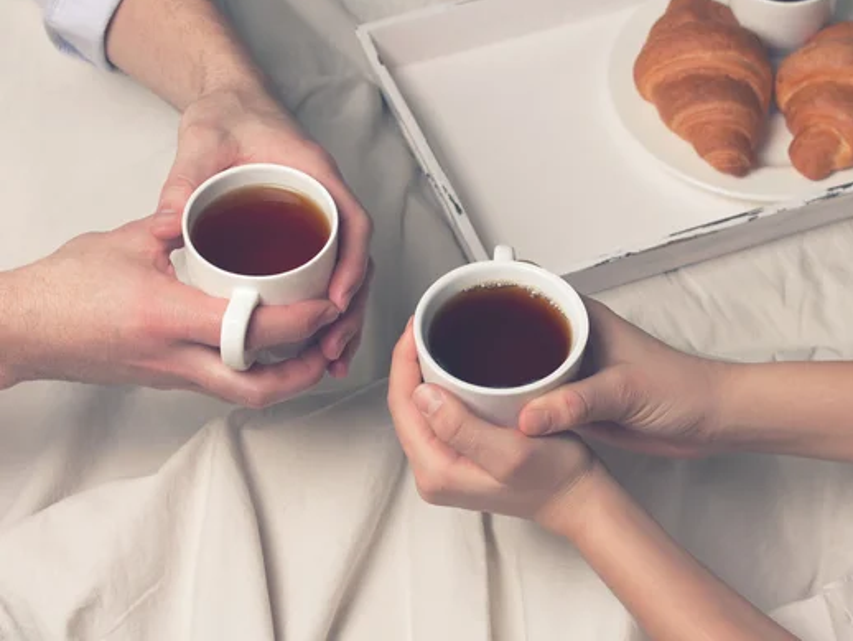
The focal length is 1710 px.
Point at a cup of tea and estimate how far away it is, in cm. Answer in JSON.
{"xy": [259, 246], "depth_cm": 85.2}
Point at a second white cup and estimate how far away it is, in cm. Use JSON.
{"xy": [501, 276], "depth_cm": 83.1}
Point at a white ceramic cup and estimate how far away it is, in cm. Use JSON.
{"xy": [249, 284], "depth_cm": 81.6}
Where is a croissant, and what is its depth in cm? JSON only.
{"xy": [707, 79], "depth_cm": 112.4}
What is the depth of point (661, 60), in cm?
113.7
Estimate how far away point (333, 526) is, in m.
0.911
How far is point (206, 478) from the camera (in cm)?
90.7
